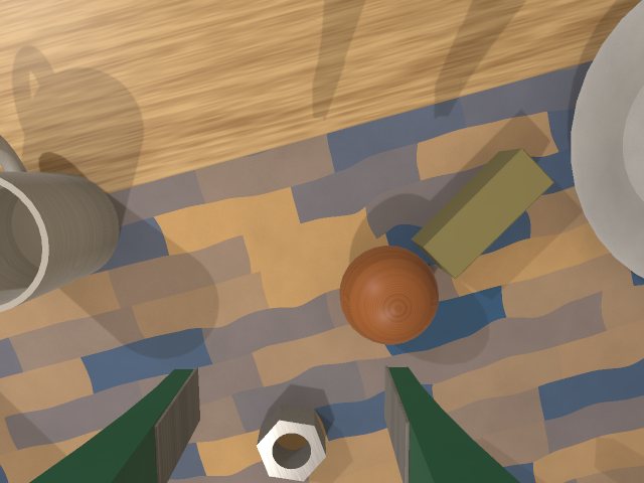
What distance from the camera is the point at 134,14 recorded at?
26.1 cm

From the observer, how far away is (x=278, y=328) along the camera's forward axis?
28.9 centimetres

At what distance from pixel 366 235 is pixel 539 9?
0.170 m

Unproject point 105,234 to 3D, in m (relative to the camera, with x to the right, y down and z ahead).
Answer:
(-0.126, -0.004, 0.259)

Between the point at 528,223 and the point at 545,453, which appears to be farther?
the point at 545,453

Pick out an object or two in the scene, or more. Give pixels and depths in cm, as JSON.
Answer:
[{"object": "block", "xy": [482, 210], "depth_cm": 24.8}, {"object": "ball", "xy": [388, 295], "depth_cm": 23.0}, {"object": "nut", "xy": [288, 458], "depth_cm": 29.1}, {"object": "mug", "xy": [63, 226], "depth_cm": 21.7}]

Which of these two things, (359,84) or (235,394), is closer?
(359,84)

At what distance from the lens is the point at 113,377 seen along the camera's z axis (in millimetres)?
291

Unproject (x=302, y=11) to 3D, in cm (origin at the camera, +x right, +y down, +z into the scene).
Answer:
(-1.2, -13.6, 26.3)

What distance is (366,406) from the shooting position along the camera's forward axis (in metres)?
0.298

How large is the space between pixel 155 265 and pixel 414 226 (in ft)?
0.543

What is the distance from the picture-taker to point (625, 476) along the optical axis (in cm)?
31.0

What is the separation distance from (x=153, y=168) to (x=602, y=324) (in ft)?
1.006

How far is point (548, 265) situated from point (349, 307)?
14.0 centimetres

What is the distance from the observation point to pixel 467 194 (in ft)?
0.851

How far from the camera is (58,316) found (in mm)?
284

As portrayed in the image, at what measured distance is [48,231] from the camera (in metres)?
0.204
